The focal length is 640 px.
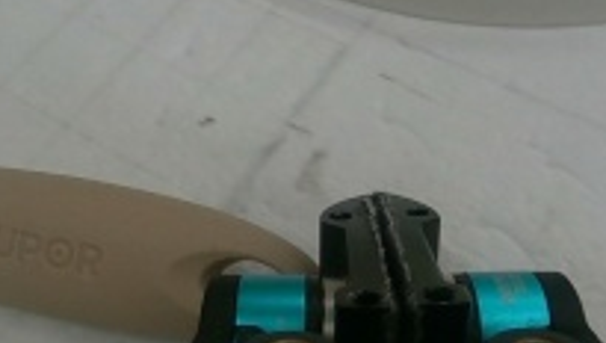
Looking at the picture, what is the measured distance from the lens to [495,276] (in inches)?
3.32

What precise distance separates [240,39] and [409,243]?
0.076 m

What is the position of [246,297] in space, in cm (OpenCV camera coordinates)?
(-0.7, 1.6, 8.3)

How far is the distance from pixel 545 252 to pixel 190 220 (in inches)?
2.57

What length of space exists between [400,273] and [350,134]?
54 millimetres

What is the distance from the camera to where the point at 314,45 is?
0.143 meters

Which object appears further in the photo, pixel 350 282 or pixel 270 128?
pixel 270 128

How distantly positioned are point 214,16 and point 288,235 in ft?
0.190

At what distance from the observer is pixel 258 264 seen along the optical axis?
0.318ft

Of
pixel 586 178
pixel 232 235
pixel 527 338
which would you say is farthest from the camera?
pixel 586 178

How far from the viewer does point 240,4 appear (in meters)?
0.150

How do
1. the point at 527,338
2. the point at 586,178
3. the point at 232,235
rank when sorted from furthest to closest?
the point at 586,178, the point at 232,235, the point at 527,338

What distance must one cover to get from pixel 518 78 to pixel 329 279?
0.072 meters

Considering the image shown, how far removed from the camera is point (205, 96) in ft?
0.449

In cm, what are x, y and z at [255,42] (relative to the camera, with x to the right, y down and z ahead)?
(-1.0, -2.8, 14.4)

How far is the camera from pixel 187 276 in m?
0.091

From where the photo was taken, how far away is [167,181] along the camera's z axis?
0.413 feet

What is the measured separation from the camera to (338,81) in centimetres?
13.8

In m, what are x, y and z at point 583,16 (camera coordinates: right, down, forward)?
(0.061, -0.034, 0.143)

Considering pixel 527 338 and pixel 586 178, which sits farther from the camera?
pixel 586 178

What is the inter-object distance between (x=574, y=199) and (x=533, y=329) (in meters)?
0.056

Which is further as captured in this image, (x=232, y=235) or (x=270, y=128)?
(x=270, y=128)

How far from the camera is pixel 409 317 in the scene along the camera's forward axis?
0.243 feet
